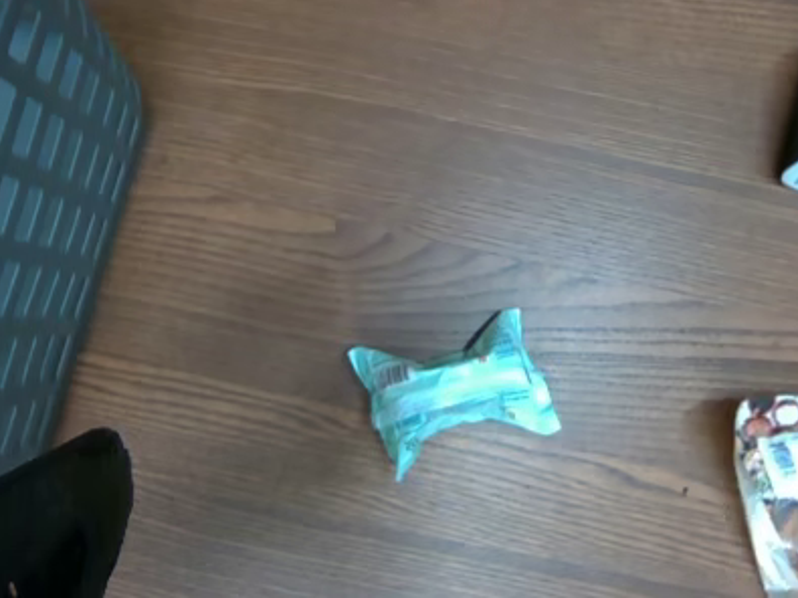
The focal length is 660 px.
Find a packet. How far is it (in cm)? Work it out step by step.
Position in the image: (479, 384)
Edges: (372, 415), (533, 366)
Size in the image = sqrt((533 - 372)^2 + (415 - 366)^2) = 168 px
True size ≈ 10.6 cm
Distance = focal length * true size / size in the image = 660 * 10.6 / 168 = 41.6 cm
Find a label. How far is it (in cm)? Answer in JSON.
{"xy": [794, 453], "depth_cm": 41.0}
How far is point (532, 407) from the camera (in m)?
0.424
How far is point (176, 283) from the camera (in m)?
0.446
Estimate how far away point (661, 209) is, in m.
0.480
